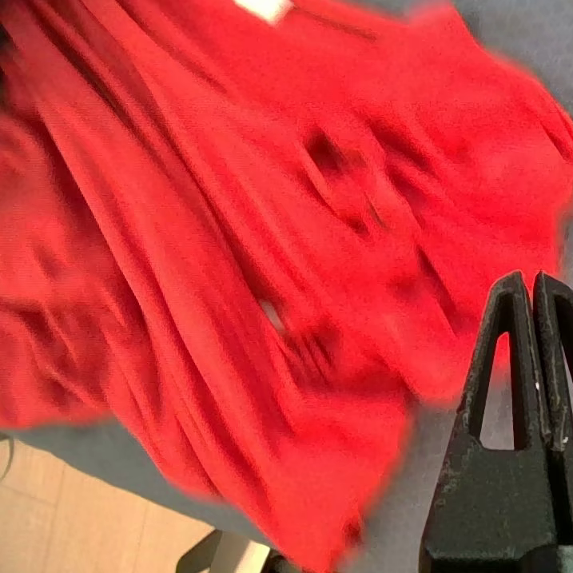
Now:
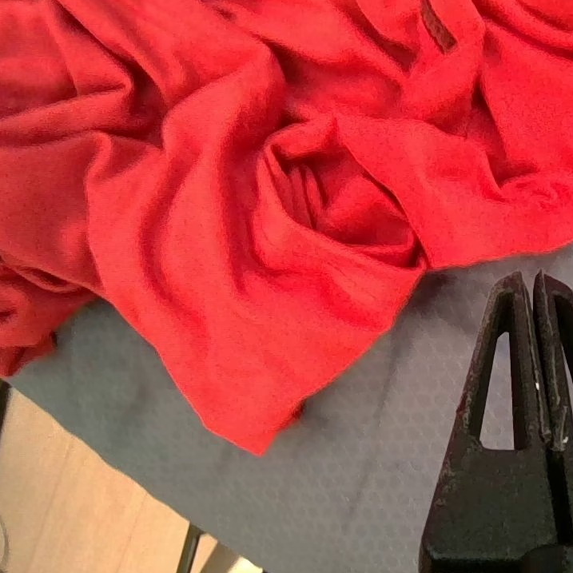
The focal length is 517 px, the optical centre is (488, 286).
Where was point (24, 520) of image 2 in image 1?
out of view
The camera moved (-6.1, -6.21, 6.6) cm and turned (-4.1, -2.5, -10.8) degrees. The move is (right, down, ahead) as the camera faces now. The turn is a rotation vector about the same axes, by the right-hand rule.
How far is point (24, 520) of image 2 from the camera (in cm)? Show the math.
In image 1: out of view, so can't triangulate
Depth by eye ≈ 112.1 cm
